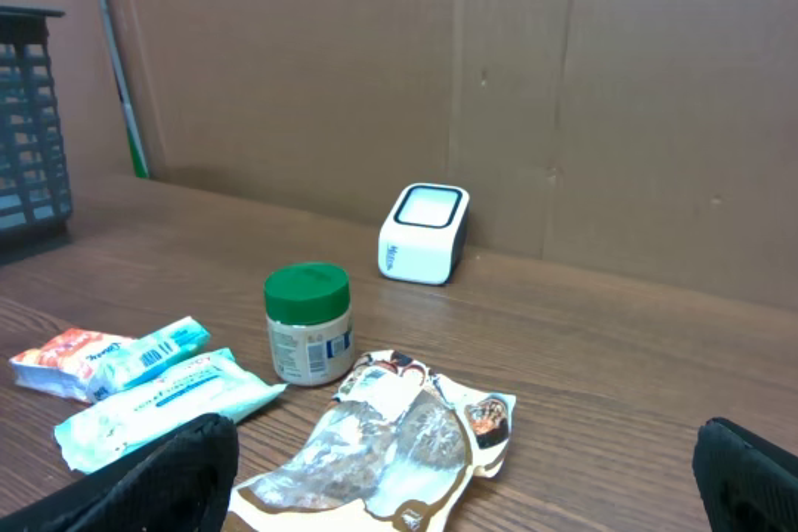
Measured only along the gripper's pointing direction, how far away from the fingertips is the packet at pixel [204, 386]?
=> 20.3 cm
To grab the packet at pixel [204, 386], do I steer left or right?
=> left
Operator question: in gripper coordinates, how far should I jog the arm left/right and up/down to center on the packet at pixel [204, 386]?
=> left: 19.2 cm; down: 15.2 cm
